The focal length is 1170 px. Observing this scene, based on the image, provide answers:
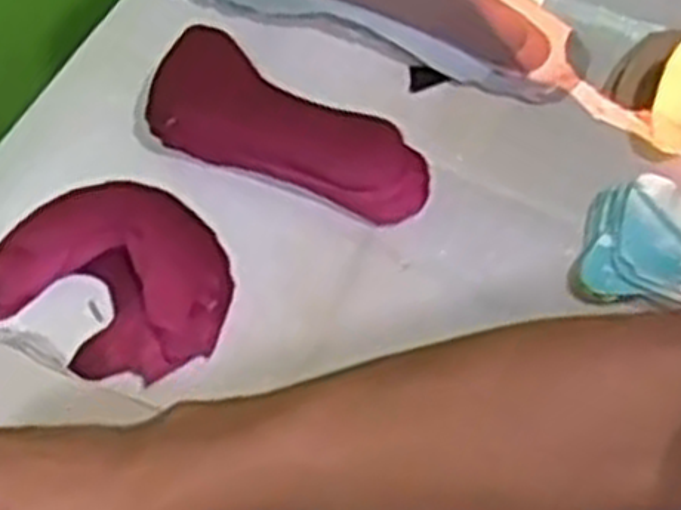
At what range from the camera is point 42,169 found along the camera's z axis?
2.546 feet

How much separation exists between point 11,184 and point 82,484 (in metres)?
0.356

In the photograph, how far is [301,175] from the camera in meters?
0.767

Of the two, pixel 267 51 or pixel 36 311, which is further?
pixel 267 51

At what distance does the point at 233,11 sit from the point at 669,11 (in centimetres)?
31.7

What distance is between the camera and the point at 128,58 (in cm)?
83.1

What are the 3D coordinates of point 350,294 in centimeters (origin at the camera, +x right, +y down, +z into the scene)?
(0.6, 2.4, 74.4)

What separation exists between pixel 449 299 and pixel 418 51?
195 mm

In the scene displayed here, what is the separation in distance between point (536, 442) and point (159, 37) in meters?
0.507

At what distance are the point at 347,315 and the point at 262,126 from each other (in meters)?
0.136

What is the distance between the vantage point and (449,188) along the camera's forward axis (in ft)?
2.579

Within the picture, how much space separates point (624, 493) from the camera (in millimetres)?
427

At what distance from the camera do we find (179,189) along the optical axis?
772 millimetres

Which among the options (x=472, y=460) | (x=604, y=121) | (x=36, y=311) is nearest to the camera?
(x=472, y=460)

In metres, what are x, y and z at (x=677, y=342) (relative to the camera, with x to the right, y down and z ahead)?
(0.115, 0.029, 0.412)

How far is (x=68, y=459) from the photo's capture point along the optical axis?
1.554ft

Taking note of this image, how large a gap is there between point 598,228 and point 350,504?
1.139 feet

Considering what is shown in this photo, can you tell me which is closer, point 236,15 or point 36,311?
point 36,311

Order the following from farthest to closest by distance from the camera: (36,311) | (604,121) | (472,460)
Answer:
1. (604,121)
2. (36,311)
3. (472,460)

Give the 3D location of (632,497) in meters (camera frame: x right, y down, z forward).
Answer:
(0.102, 0.084, 0.426)

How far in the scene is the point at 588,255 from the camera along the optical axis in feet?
2.412

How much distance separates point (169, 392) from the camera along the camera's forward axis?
2.287ft
